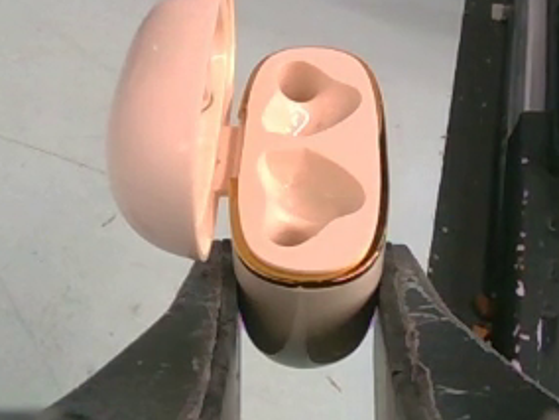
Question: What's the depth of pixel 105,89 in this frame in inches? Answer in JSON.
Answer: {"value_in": 13.2}

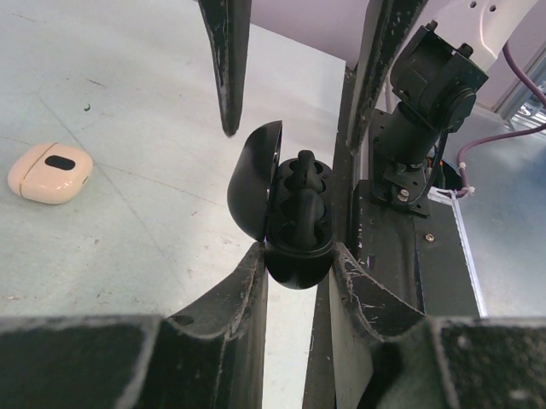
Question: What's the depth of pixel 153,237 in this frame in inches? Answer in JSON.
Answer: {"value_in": 11.3}

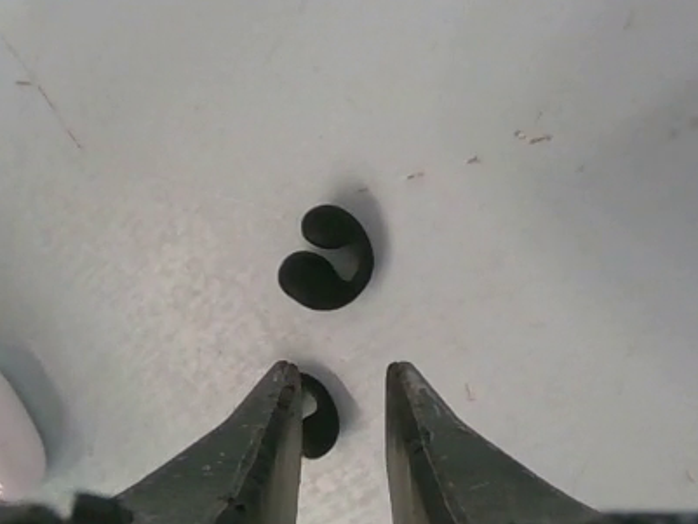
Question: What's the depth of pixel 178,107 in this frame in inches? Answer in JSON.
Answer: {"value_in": 8.3}

